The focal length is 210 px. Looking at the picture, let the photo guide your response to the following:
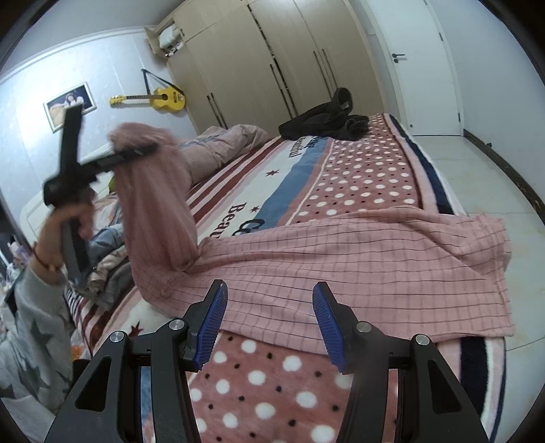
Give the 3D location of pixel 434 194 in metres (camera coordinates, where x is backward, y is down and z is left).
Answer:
(-0.294, -0.070, -0.313)

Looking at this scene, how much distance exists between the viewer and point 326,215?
37.6 centimetres

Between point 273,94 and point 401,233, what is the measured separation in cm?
197.8

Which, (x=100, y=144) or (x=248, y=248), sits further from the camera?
(x=100, y=144)

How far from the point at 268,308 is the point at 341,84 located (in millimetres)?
1941

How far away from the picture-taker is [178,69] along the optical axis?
1786mm

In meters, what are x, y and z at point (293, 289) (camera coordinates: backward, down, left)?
(-0.247, 0.070, -0.032)

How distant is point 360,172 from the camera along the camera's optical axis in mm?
466

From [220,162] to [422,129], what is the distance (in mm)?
2336

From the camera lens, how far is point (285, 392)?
0.159m

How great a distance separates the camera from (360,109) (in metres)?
1.512

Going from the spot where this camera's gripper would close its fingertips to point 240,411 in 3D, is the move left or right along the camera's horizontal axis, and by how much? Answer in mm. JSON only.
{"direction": "left", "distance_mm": 28}

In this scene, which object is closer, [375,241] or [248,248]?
[375,241]

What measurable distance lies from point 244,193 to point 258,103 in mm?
1667

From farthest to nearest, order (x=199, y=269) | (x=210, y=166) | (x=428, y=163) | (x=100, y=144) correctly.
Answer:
(x=100, y=144) → (x=210, y=166) → (x=428, y=163) → (x=199, y=269)

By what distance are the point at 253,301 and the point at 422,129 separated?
2.689 meters

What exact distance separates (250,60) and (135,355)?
7.365 feet

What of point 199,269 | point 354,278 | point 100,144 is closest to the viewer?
point 354,278

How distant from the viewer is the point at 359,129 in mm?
678

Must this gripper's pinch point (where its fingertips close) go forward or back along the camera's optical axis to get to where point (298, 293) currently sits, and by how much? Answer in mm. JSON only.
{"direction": "forward", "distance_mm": 112}

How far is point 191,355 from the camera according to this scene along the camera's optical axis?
6.5 centimetres

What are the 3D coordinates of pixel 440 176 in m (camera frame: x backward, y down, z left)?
(-0.344, -0.127, -0.394)

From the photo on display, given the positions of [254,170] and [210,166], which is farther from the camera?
[210,166]

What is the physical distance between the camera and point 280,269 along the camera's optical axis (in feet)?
0.928

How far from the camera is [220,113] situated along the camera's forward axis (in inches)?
80.74

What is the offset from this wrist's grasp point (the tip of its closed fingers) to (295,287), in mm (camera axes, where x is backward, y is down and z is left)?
(-120, 31, -33)

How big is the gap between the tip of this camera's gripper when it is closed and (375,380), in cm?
8.9
